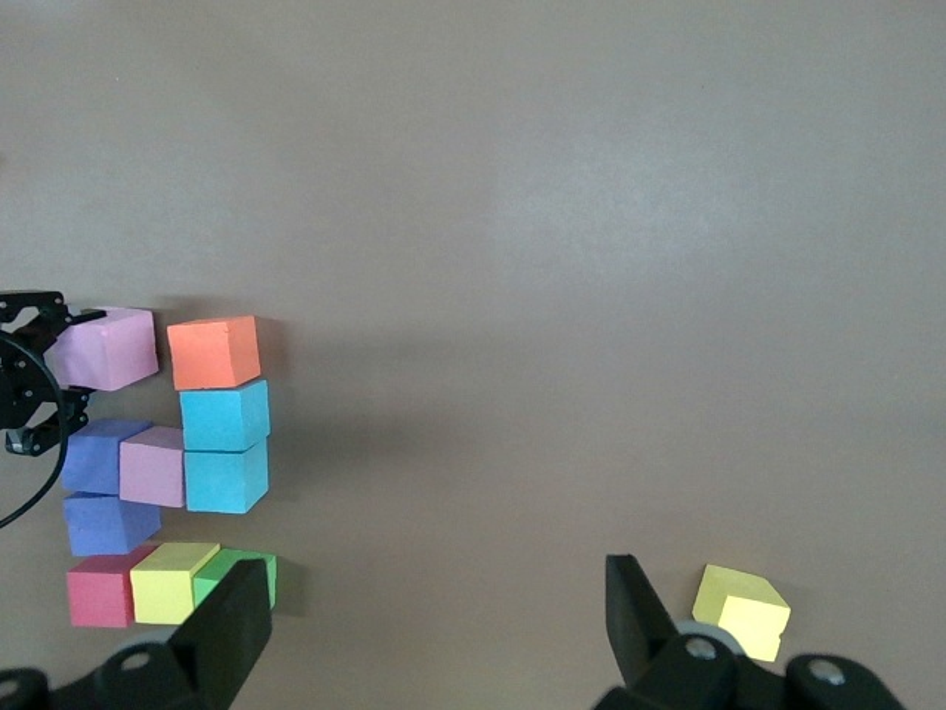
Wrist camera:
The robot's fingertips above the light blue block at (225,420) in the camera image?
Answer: no
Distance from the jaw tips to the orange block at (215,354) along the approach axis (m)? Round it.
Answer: 0.38
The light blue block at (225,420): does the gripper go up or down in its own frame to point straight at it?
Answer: down
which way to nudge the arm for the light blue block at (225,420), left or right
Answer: left
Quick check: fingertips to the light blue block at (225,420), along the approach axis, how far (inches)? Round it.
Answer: 15
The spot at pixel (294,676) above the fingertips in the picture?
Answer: no
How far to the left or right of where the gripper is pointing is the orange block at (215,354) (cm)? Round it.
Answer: 23 to the left
